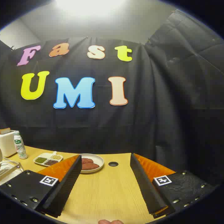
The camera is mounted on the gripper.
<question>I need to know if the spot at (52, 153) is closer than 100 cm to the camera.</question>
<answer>Yep.</answer>
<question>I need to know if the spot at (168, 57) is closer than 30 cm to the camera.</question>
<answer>Nope.</answer>
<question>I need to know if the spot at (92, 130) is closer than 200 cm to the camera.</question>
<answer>Yep.</answer>
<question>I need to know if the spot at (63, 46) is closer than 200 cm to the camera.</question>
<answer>Yep.</answer>
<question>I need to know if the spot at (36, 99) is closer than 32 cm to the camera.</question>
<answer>Nope.</answer>
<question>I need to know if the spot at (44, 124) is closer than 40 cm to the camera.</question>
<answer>Nope.</answer>
